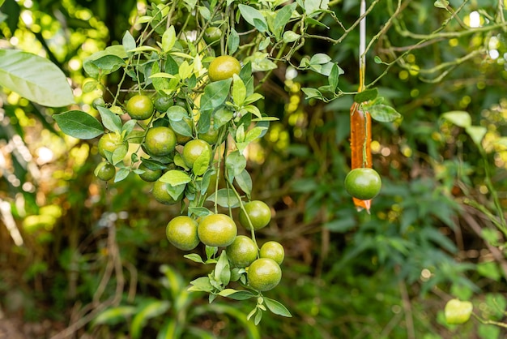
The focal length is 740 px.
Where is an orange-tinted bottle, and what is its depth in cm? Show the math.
Position in the image: (360, 146)
Edges: (358, 104), (362, 208)
Size in pixels = √((362 − 358)² + (208 − 104)²) = 104 px
True size ≈ 12.5 cm
Distance from the camera = focal length × true size / size in pixels = 740 × 12.5 / 104 = 88.9 cm
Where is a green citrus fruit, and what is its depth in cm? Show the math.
Position in the image: (217, 230)
Edges: (197, 229), (236, 231)
Size in pixels = √((236 − 197)² + (231 − 229)²) = 39 px
True size ≈ 4.1 cm
Distance from the camera = focal length × true size / size in pixels = 740 × 4.1 / 39 = 77.8 cm
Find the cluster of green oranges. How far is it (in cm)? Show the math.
Position in the image: (185, 158)
Edges: (136, 95), (267, 289)
Size in pixels = √((267 − 136)² + (289 − 95)²) = 234 px
True size ≈ 24.9 cm
Distance from the camera = focal length × true size / size in pixels = 740 × 24.9 / 234 = 78.7 cm
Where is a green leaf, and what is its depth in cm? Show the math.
Position in the image: (78, 124)
Edges: (53, 117), (103, 131)
Size in pixels = √((103 − 53)² + (131 − 117)²) = 52 px
True size ≈ 5.7 cm
Distance from the camera = focal length × true size / size in pixels = 740 × 5.7 / 52 = 81.1 cm
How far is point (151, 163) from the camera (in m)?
0.804
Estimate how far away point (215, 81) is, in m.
0.770
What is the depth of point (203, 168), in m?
0.765
